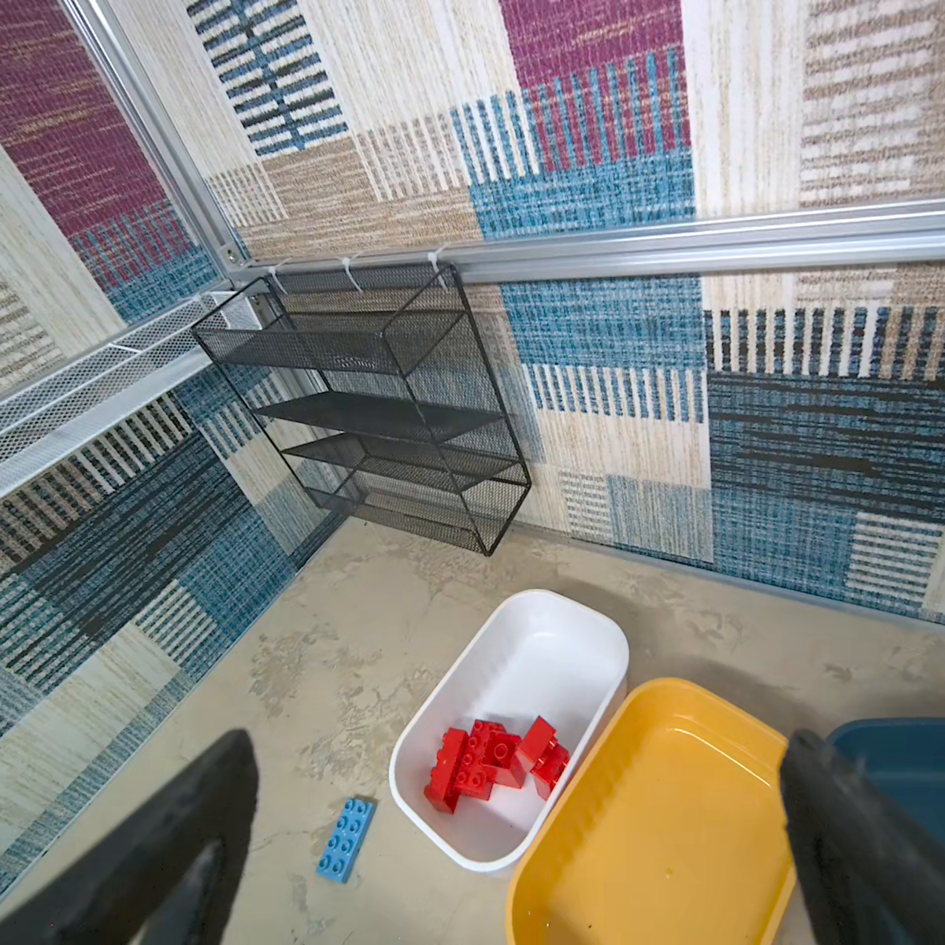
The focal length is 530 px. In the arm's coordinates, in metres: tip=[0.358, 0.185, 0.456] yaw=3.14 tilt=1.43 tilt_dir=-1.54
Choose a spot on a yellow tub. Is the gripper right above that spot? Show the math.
Yellow tub: pixel (657, 857)
Where the gripper would land: below the image
Error right in the image ≈ 0.013 m
Error up in the image ≈ 0.136 m
Image right, in the arm's axes = (cos(yaw), sin(yaw)) = (cos(3.14), sin(3.14)) = (-1.000, 0.002)
Image up, in the arm's axes = (-sin(yaw), cos(yaw)) = (-0.002, -1.000)
Move = error right × image right + error up × image up = 0.013 × (-1.000, 0.002) + 0.136 × (-0.002, -1.000) = (-0.013, -0.136) m
New position = tip + move = (0.358, 0.185) + (-0.013, -0.136) = (0.345, 0.049) m
Length of the move = √((-0.013)² + (-0.136)²) = 0.137 m
Lined up (within 0.02 m)? 0.137 ≥ 0.02, so no
